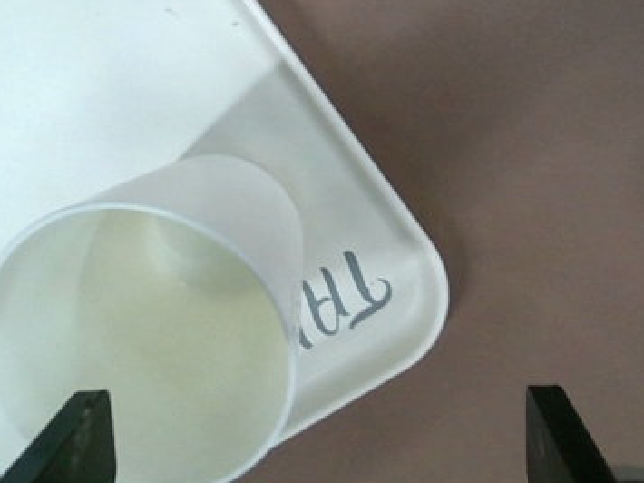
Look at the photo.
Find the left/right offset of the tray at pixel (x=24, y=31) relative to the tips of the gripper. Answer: 3.9 inches left
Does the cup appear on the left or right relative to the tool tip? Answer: left
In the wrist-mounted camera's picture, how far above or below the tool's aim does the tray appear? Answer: 3.5 inches up
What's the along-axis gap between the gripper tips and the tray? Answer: 3.0 inches
